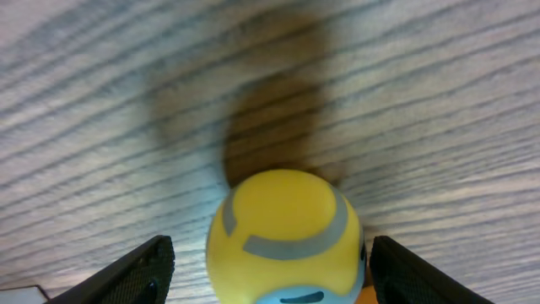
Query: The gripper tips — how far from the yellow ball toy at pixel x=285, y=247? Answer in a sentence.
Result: The yellow ball toy at pixel x=285, y=247 is located 0.018m from the end effector's fingertips.
